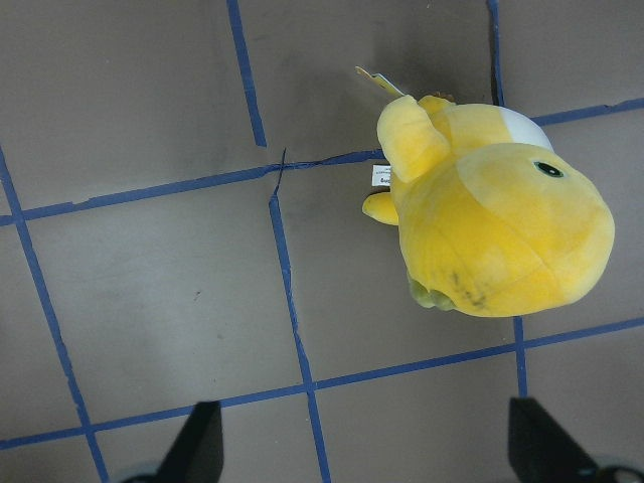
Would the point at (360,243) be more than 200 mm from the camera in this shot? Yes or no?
yes
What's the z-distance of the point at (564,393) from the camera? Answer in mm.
approx. 526 mm
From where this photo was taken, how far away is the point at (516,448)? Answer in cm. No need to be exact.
approx. 14 cm
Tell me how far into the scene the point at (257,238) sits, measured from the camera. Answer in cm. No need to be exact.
approx. 47 cm
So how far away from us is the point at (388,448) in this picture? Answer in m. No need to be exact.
approx. 0.53 m
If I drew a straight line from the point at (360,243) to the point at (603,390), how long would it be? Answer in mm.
approx. 331 mm
